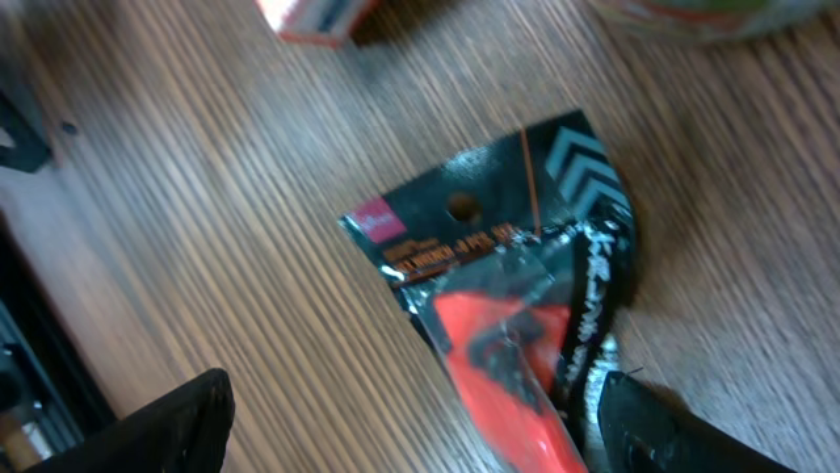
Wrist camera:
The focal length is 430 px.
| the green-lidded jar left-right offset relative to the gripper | right by 5.9cm |
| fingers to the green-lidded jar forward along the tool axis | 3.0cm |
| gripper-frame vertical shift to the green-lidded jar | up by 7.6cm |
